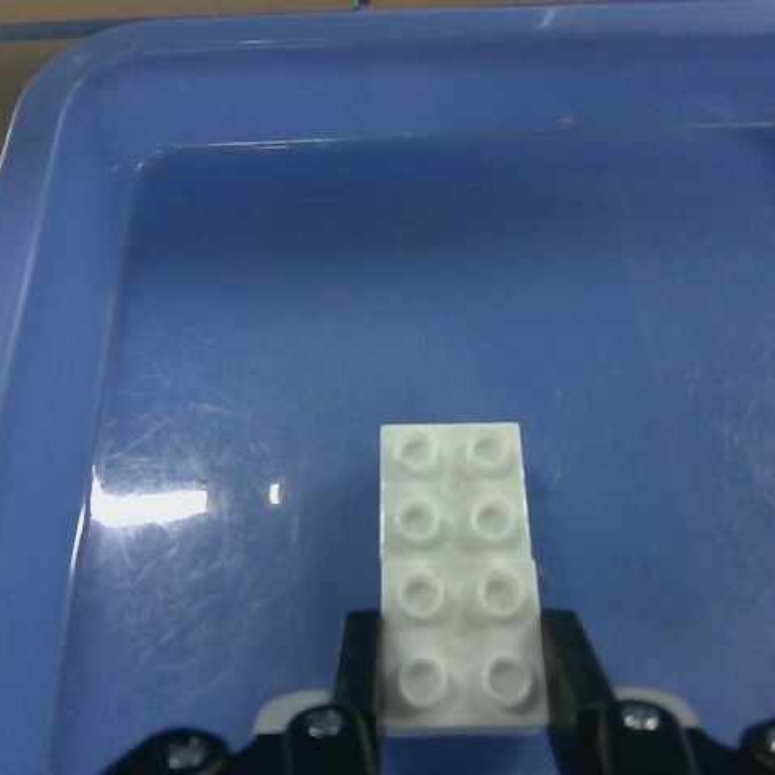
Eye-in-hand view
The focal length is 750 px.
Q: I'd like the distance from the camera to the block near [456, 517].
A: About 16.2 centimeters from the camera.
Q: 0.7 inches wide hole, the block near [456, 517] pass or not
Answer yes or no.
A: No.
